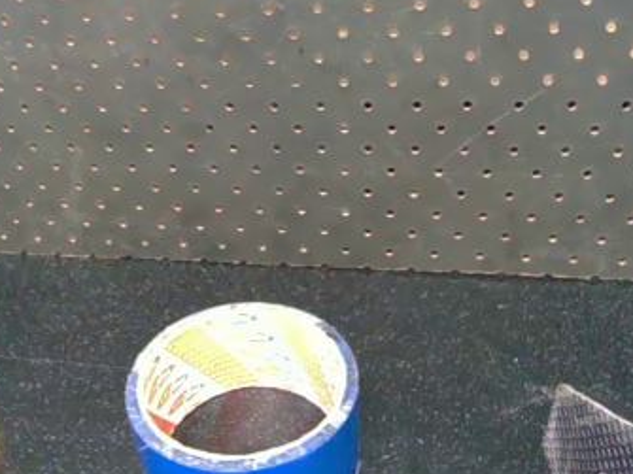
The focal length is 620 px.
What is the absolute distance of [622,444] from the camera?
84 millimetres

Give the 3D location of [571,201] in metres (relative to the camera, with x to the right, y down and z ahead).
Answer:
(0.137, -0.020, 0.343)

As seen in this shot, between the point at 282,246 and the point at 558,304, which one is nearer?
the point at 558,304

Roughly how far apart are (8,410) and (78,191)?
0.142m

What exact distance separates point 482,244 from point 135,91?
0.218m

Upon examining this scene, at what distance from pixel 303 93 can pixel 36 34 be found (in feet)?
0.513

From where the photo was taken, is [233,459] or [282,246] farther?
[282,246]

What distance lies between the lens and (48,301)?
0.368 m

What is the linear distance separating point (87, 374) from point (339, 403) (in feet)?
0.503

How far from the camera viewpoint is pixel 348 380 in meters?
0.236

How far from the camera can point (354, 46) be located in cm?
31.8

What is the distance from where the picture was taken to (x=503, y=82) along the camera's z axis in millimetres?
317

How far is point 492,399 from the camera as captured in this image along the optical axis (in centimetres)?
29.5

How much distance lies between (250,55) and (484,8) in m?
0.121

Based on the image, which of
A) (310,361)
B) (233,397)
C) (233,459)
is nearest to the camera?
(233,459)

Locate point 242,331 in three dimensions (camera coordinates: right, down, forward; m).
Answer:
(-0.033, 0.042, 0.276)

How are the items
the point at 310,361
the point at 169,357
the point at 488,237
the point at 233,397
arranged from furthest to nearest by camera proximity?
the point at 488,237
the point at 233,397
the point at 310,361
the point at 169,357

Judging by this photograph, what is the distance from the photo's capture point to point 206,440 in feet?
0.919

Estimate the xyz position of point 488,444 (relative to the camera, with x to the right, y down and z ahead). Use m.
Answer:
(0.073, 0.089, 0.275)

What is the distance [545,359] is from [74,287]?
0.272 metres

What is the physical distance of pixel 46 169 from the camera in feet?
1.235

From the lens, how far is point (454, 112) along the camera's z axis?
328mm

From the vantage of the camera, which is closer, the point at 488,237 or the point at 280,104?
the point at 280,104
